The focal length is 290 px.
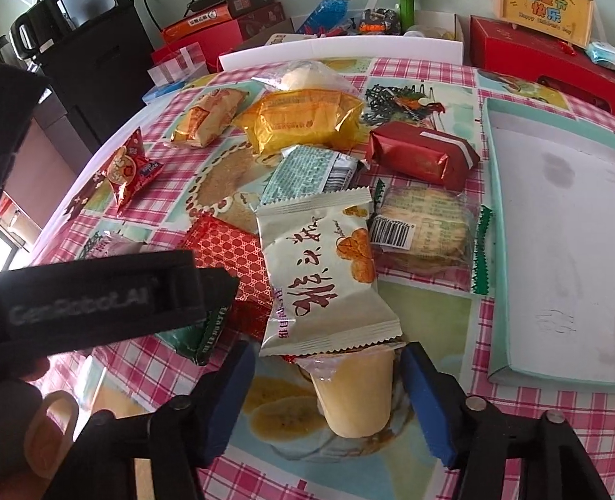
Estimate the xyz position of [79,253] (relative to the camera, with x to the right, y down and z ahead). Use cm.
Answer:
(-25.7, -0.2, 25.3)

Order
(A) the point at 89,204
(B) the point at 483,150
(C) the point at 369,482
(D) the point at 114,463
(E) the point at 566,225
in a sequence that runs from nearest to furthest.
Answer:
(D) the point at 114,463 < (C) the point at 369,482 < (E) the point at 566,225 < (B) the point at 483,150 < (A) the point at 89,204

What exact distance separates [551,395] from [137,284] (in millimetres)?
182

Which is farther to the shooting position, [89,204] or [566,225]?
[89,204]

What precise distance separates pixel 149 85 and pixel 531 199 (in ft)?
2.797

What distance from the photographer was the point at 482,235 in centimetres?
14.8

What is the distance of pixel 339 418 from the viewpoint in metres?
0.108

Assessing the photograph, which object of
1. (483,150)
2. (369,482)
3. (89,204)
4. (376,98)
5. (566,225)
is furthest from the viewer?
(89,204)

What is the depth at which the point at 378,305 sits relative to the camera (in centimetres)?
12.6

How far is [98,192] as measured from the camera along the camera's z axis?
0.318 m

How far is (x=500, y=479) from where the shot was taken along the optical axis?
0.038m

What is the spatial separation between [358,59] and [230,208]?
0.269 meters

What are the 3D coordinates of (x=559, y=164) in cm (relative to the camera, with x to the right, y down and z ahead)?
(21.3, -7.9, 17.0)

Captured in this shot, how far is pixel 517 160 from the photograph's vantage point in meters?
0.182

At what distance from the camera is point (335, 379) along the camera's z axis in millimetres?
108

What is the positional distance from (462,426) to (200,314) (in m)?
0.081

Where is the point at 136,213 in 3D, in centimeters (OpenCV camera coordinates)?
(-17.1, -3.8, 25.4)

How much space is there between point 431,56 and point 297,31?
1.356 feet

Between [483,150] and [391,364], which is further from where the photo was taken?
[483,150]

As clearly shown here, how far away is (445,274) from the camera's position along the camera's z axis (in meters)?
0.149

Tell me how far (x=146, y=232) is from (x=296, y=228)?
0.520 ft

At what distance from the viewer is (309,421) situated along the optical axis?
122mm

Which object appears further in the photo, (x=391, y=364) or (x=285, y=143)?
(x=285, y=143)
